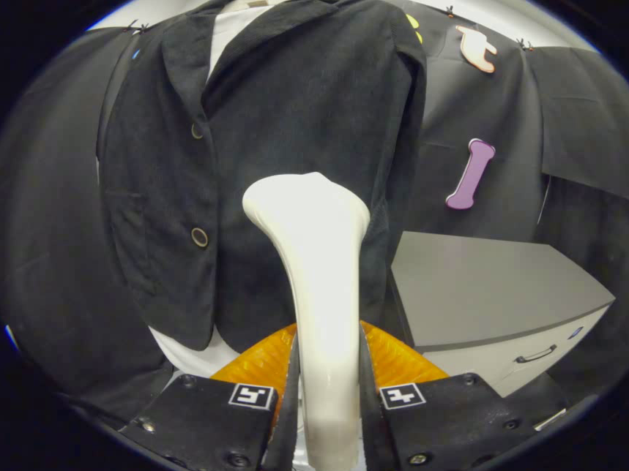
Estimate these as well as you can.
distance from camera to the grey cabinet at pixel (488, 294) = 9 inches
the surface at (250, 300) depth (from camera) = 9 inches
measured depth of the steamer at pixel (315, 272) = 5 inches
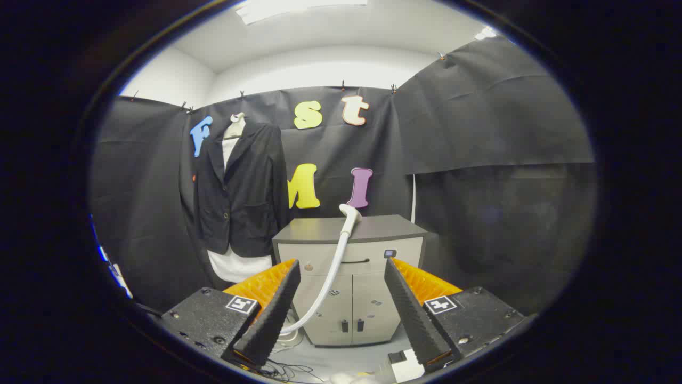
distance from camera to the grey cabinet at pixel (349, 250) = 21 inches
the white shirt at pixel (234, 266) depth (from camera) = 22 inches
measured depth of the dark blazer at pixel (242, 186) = 24 inches
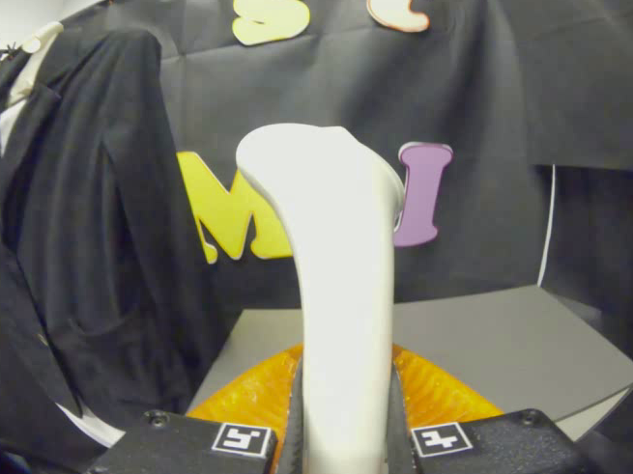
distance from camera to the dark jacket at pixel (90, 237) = 10 inches
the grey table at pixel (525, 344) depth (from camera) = 11 inches
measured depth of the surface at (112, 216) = 10 inches
